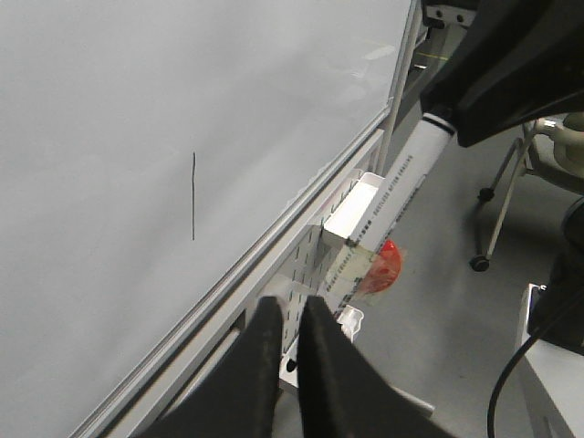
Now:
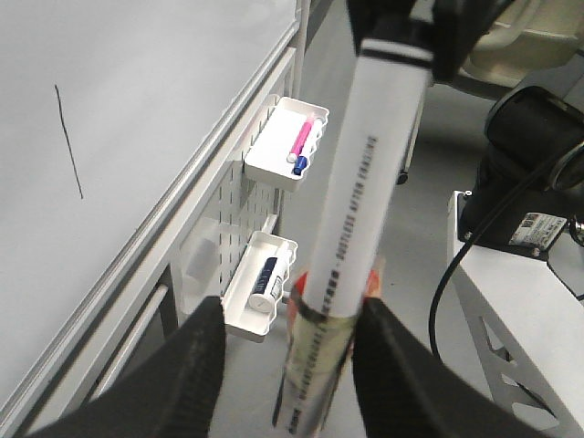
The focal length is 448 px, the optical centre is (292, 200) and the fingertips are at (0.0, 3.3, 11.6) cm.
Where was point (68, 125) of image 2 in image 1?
[196, 183]
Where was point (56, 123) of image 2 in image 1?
[188, 181]
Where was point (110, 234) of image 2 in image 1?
[205, 274]
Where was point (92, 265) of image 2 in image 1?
[186, 299]
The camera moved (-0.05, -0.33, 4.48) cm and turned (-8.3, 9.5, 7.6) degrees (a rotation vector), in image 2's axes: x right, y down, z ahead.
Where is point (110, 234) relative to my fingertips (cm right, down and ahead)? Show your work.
Match in image 1: (205, 274)
Lens distortion: small, but the shift is too small to rely on once the turn is undone
Estimated depth ≈ 30.4 cm
Right of the camera ≈ -12.2 cm
Down from the camera ≈ 2.3 cm
Offset = (right, down, depth) − fingertips = (-12.2, 2.3, 30.4) − (0.0, 3.3, 11.6) = (-12.2, -1.0, 18.8) cm
Would the fingertips close on that exact spot? no
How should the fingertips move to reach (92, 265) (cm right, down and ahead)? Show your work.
Match in image 1: (186, 299)
Lens distortion: small
Without the rotation = (186, 299) rotated by (8.3, -9.5, -7.6) degrees = (118, 254)
Shift in x = 118 − 92 = 26 px
Pixels from centre = 118 − 292 = -174 px
Depth = (focal length × move right − pixels from centre × move ahead) ÷ shift = (448 × (-0.05) − (-174) × 4.48) ÷ 26 = (-22.4 − (-779.52)) ÷ 26 = 757.12 ÷ 26 = 29.1 cm
Right of the camera = (x − centre x) × depth ÷ focal length = (92 − 292) × 29.1 ÷ 448 = -13.0 cm
Down from the camera = (y − centre y) × depth ÷ focal length = (265 − 200) × 29.1 ÷ 448 = 4.2 cm
Offset = (right, down, depth) − fingertips = (-13.0, 4.2, 29.1) − (0.0, 3.3, 11.6) = (-13.0, 0.9, 17.5) cm
Would the fingertips close on that exact spot? no
